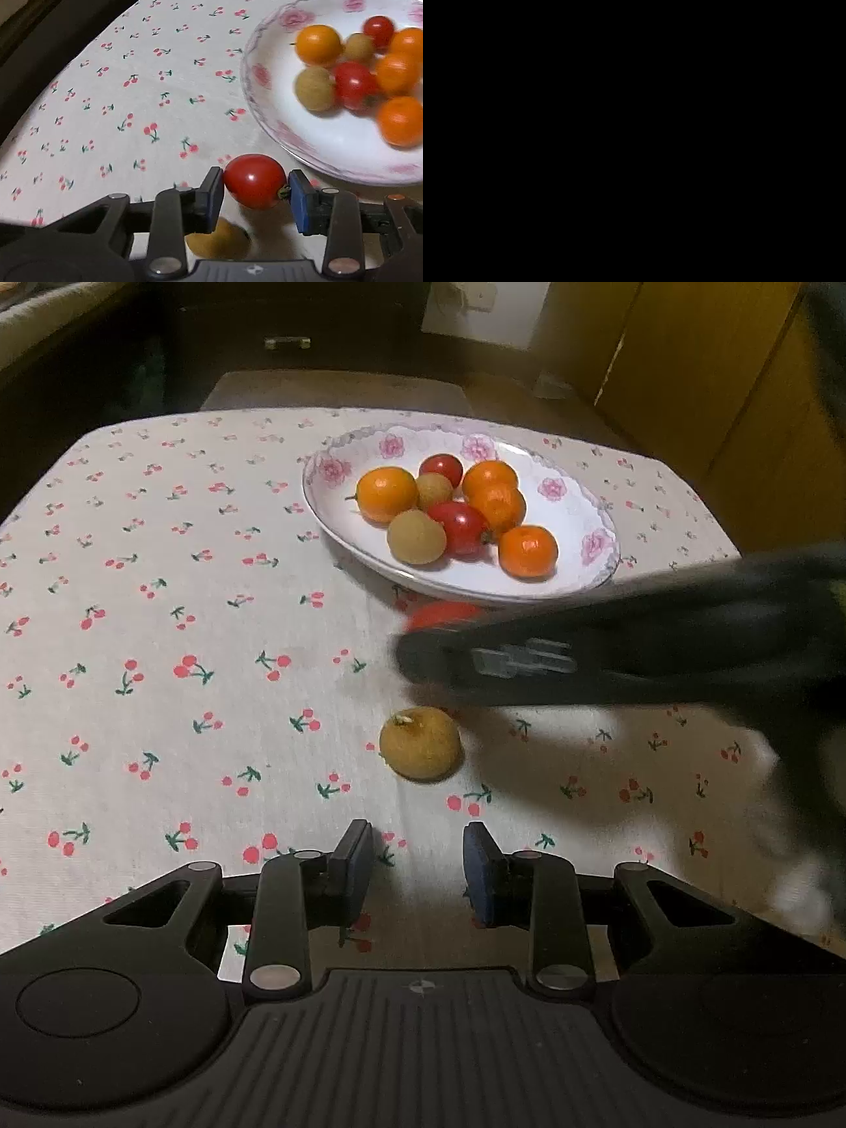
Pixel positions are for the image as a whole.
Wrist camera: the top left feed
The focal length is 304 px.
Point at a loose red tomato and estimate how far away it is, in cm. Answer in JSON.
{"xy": [254, 181], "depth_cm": 13.4}
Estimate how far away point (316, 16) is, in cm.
25.6
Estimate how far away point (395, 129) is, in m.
0.168
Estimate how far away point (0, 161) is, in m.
0.244
